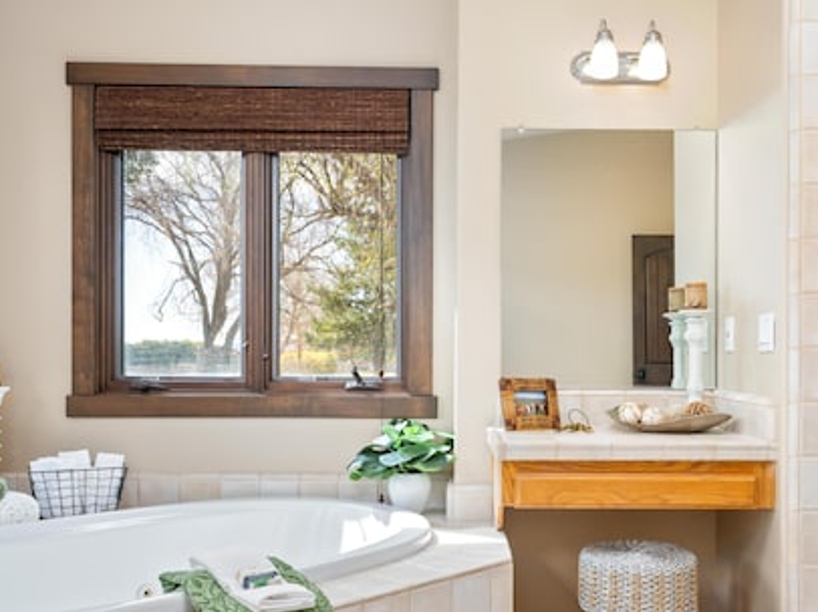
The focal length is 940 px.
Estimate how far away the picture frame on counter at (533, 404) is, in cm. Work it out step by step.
Edge pixels: (500, 403), (558, 403)
Physical span ≈ 19.0 cm
Span in pixels = 558 − 500 = 58 px
Distance from the camera = focal length × physical span ÷ span in pixels = 940 × 19.0 ÷ 58 = 307.9 cm
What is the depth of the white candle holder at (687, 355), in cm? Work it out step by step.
Edge pixels: (689, 309), (689, 402)
Physical span ≈ 30.5 cm
Span in pixels = 402 − 309 = 93 px
Distance from the camera = focal length × physical span ÷ span in pixels = 940 × 30.5 ÷ 93 = 308.3 cm
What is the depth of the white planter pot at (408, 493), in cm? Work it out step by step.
Edge pixels: (385, 489), (432, 489)
Physical span ≈ 15.8 cm
Span in pixels = 432 − 385 = 47 px
Distance from the camera = focal length × physical span ÷ span in pixels = 940 × 15.8 ÷ 47 = 316.0 cm
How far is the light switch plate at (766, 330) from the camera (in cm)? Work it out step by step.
Edge pixels: (766, 312), (765, 353)
Physical span ≈ 11.9 cm
Span in pixels = √((766 − 765)² + (353 − 312)²) = 41 px
Distance from the camera = focal length × physical span ÷ span in pixels = 940 × 11.9 ÷ 41 = 272.8 cm
